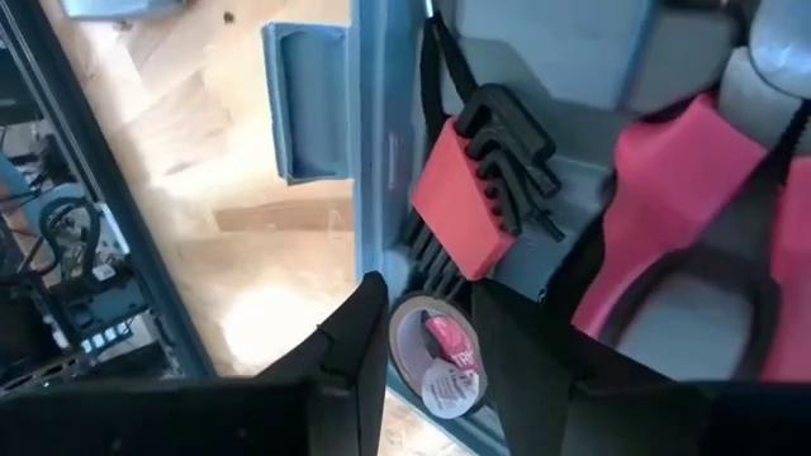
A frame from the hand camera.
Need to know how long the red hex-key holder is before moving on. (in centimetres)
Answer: 3.5 cm.
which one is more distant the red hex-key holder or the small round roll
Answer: The small round roll.
